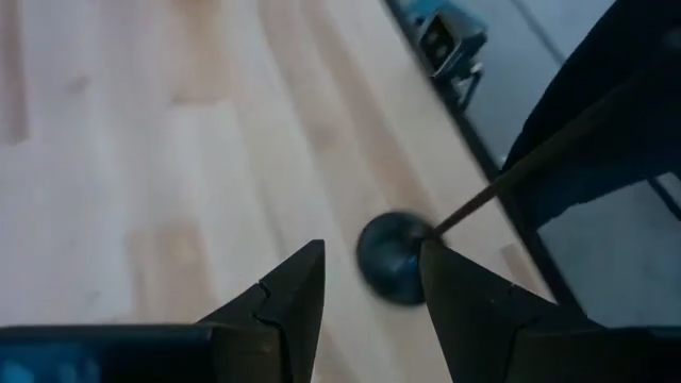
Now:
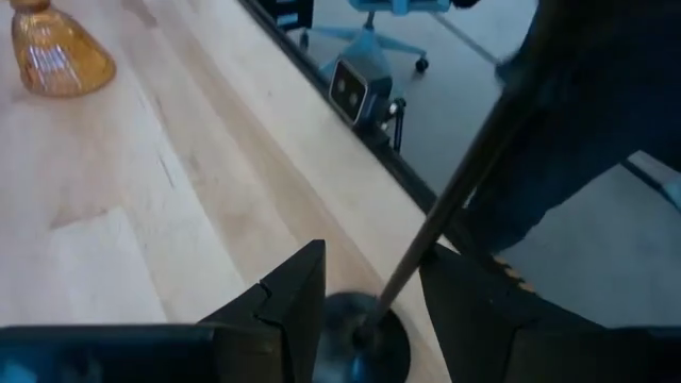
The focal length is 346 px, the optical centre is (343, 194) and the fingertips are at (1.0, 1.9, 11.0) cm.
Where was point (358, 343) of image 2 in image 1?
[415, 246]
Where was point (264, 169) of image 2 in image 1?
[349, 96]
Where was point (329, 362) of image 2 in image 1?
[390, 256]
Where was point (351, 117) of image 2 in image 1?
[434, 67]
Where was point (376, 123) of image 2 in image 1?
[454, 79]
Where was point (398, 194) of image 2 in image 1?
[458, 146]
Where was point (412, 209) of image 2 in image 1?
[468, 162]
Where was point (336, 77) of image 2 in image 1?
[430, 27]
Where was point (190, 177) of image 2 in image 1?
[287, 87]
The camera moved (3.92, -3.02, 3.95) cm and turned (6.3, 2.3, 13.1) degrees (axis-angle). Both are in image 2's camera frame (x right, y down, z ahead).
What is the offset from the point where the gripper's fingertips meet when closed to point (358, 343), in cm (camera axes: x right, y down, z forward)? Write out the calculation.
Same point in image 1: (415, 246)
Lens distortion: small
Corrected for the turn = (415, 246) rotated by (-6.3, -2.3, -13.1) degrees = (416, 268)
Disparity in y = 268 - 343 = -75 px
Pixels from centre = 268 - 194 = 74 px
Depth = (focal length * move down - pixels from centre * move ahead) / disparity = (346 * (-3.02) - 74 * 3.95) / (-75) = (-1044.92 - 292.3) / (-75) = -1337.22 / (-75) = 17.8 cm
Right of the camera = (x - centre x) * depth / focal length = (358 - 343) * 17.8 / 346 = 0.8 cm
Down from the camera = (y - centre y) * depth / focal length = (343 - 194) * 17.8 / 346 = 7.7 cm
From the fingertips = (right, down, depth) - fingertips = (0.8, 7.7, 17.8) - (1.0, 1.9, 11.0) = (-0.2, 5.8, 6.8) cm
Between the fingers? no
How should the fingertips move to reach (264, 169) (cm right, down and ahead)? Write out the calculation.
Same point in image 1: (349, 96)
Lens distortion: small
Corrected for the turn = (349, 96) rotated by (-6.3, -2.3, -13.1) degrees = (318, 138)
Disparity in x = 318 - 264 = 54 px
Pixels from centre = 318 - 343 = -25 px
Depth = (focal length * move right - pixels from centre * move ahead) / disparity = (346 * 3.92 - (-25) * 3.95) / 54 = (1356.32 - (-98.75)) / 54 = 1455.07 / 54 = 26.9 cm
Right of the camera = (x - centre x) * depth / focal length = (264 - 343) * 26.9 / 346 = -6.1 cm
Down from the camera = (y - centre y) * depth / focal length = (169 - 194) * 26.9 / 346 = -1.9 cm
From the fingertips = (right, down, depth) - fingertips = (-6.1, -1.9, 26.9) - (1.0, 1.9, 11.0) = (-7.1, -3.8, 15.9) cm
Between the fingers? no
